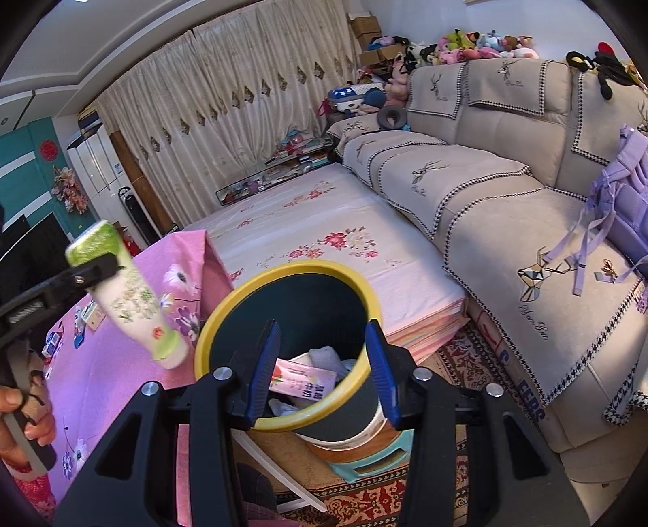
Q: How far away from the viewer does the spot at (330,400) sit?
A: About 18.9 centimeters
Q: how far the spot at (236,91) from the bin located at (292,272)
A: About 270.0 centimeters
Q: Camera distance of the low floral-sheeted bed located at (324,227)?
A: About 140.5 centimeters
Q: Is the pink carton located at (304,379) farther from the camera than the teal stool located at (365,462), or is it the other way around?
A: The teal stool
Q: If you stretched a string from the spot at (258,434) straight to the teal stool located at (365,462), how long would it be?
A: About 52.3 centimeters
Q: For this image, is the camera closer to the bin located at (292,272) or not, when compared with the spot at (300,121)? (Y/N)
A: Y
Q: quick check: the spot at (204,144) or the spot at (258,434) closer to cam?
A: The spot at (258,434)
